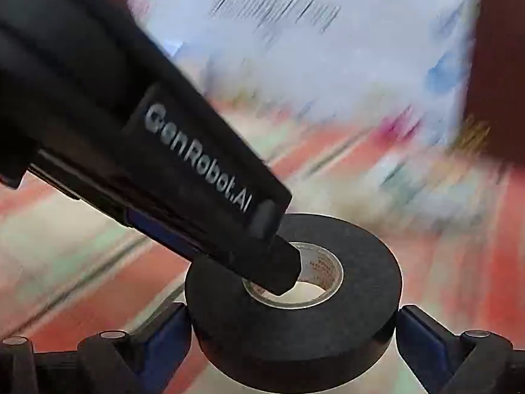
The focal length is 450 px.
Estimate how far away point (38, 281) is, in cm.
22.8
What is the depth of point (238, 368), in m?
0.12
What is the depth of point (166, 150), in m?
0.08
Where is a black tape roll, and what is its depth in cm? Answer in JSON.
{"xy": [294, 312], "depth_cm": 12.3}
